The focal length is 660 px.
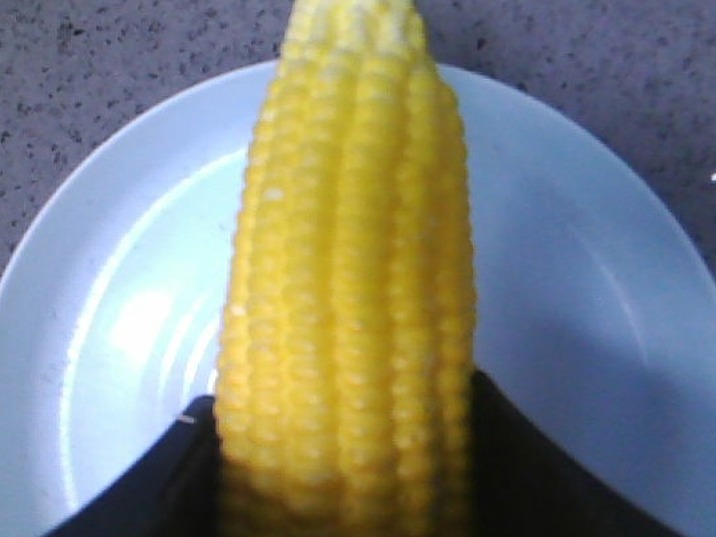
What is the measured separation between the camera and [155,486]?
83 mm

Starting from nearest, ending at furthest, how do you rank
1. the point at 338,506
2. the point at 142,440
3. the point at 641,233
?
1. the point at 338,506
2. the point at 641,233
3. the point at 142,440

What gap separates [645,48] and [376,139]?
11.0cm

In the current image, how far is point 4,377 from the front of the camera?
0.555ft

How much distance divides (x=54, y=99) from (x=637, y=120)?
0.162m

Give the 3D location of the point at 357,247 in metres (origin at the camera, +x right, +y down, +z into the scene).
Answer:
(0.000, -0.003, 0.100)

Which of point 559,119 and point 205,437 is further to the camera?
point 559,119

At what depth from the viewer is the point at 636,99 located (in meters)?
0.175

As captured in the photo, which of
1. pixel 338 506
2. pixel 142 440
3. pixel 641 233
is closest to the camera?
pixel 338 506

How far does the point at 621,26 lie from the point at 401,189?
110 millimetres

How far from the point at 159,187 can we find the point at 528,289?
3.98 inches

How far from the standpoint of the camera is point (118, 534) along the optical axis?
2.87 inches

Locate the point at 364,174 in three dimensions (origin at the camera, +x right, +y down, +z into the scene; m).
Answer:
(0.001, -0.015, 0.102)

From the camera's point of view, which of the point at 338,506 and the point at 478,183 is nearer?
the point at 338,506

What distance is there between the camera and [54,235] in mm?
170

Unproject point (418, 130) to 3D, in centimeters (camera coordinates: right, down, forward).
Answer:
(1.0, -2.2, 10.6)

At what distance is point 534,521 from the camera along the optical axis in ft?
0.270

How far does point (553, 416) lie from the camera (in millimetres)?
170

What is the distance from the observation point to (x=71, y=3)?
19.2 cm

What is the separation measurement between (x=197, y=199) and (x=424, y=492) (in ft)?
0.364

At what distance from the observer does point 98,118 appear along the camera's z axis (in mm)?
188

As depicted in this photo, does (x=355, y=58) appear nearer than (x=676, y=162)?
Yes

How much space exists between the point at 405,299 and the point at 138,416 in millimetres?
109
